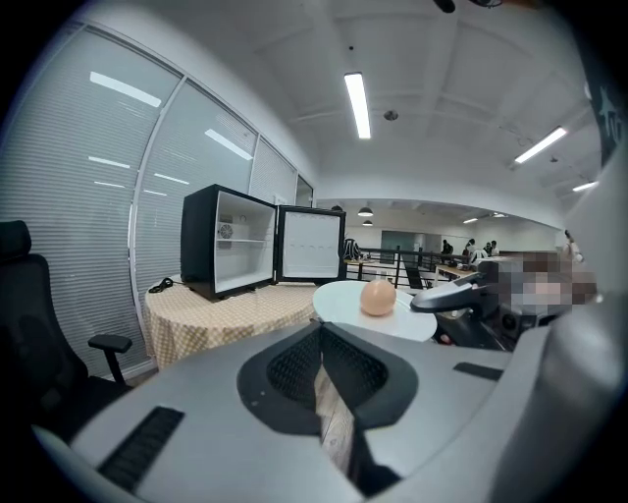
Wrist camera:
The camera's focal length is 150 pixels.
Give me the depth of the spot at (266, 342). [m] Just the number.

0.078

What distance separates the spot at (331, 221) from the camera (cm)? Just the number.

91.0

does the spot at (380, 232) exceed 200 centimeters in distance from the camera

Yes

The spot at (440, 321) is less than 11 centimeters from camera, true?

No

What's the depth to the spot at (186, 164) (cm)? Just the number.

87.8

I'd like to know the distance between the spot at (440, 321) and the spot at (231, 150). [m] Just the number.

1.906

